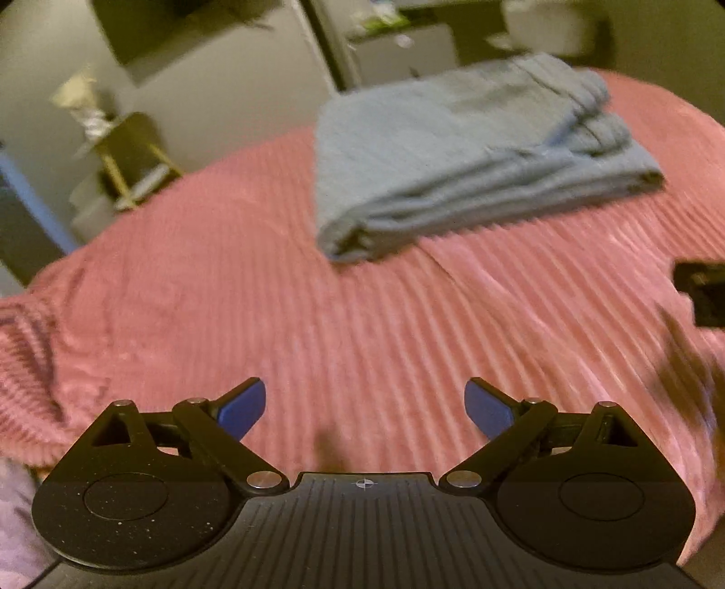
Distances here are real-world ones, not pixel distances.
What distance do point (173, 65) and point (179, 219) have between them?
160.3 cm

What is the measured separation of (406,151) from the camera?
0.282 metres

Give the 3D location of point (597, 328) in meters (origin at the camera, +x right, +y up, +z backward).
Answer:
(0.145, -0.017, -0.174)

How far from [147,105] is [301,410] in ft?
6.730

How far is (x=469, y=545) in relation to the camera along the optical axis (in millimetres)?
43

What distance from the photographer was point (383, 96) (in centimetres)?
33.6

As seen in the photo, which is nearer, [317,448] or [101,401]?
[317,448]

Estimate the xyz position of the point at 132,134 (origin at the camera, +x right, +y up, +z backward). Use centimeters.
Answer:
(-134.1, 96.0, -143.3)

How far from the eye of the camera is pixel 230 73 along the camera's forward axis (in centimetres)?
138.1

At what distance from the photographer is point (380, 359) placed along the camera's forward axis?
0.209m

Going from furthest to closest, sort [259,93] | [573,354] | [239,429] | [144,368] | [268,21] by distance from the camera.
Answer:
[259,93]
[268,21]
[144,368]
[573,354]
[239,429]

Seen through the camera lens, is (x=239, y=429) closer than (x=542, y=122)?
Yes

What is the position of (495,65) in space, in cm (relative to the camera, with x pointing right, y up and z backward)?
(15.0, 26.9, -29.5)

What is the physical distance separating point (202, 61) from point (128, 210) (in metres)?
0.894

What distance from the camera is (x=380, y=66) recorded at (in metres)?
1.112

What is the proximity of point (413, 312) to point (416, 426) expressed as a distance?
77mm

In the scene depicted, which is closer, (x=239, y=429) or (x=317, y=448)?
(x=239, y=429)

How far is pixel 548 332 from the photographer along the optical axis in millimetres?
184

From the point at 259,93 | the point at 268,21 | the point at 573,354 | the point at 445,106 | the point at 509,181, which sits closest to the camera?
the point at 573,354

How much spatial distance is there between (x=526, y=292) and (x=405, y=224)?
9.7 cm

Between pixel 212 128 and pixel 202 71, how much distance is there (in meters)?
0.355

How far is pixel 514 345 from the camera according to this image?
0.187 metres

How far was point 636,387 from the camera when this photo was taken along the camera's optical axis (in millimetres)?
144
